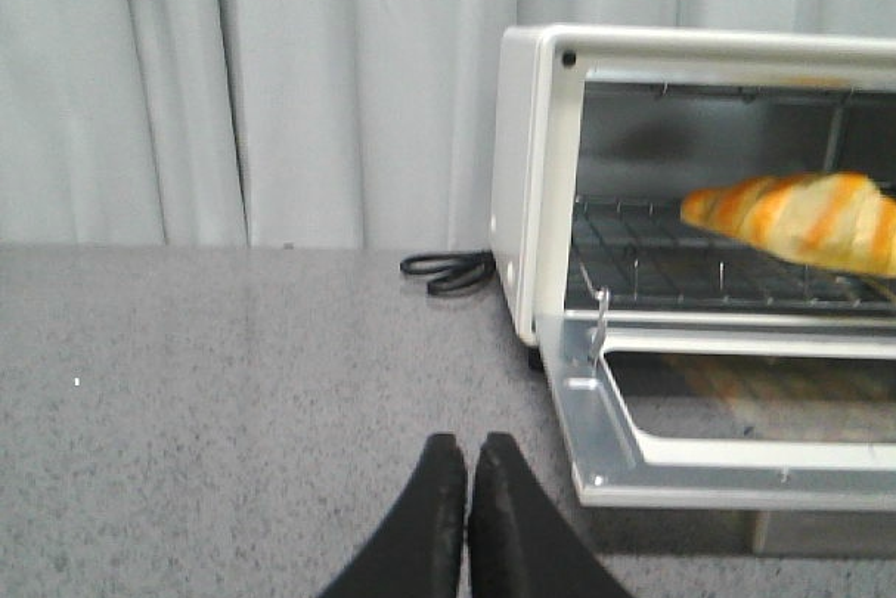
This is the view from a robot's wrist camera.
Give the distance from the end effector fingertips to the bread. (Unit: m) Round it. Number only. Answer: 0.36
